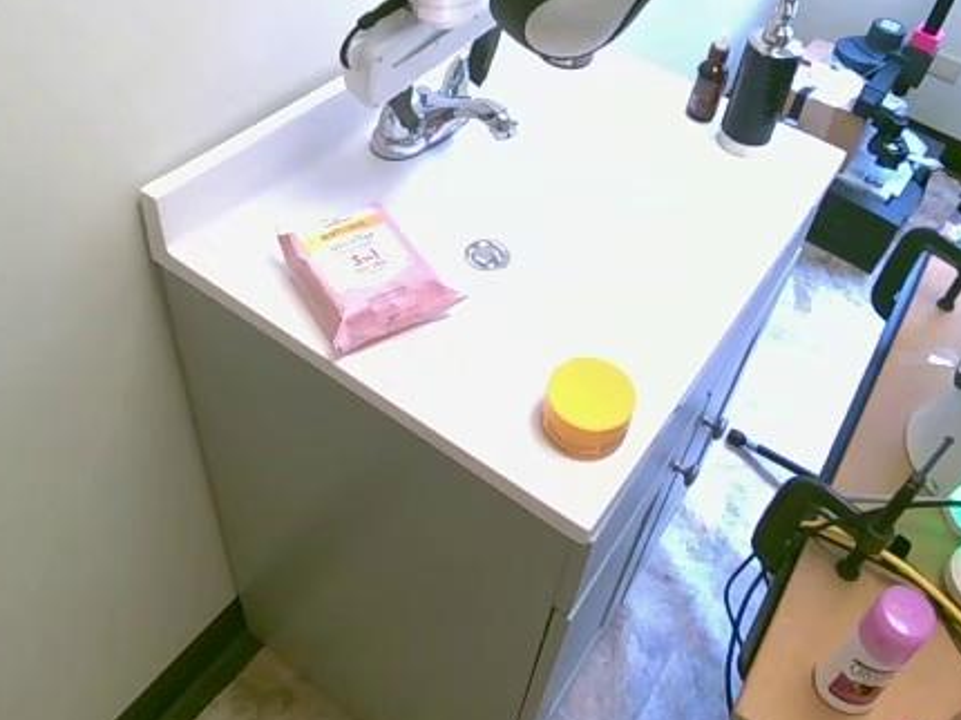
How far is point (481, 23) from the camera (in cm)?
79.4
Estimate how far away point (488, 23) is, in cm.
80.3
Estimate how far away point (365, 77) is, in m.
0.723
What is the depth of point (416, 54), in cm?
75.3
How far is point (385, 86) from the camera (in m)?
0.752
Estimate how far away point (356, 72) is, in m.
0.728
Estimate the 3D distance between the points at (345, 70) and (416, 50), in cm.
6.2
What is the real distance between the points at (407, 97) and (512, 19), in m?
0.237
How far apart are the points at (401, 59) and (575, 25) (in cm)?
20.7
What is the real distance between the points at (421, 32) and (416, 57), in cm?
2.9
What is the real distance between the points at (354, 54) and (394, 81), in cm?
5.4
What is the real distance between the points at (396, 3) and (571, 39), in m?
0.178
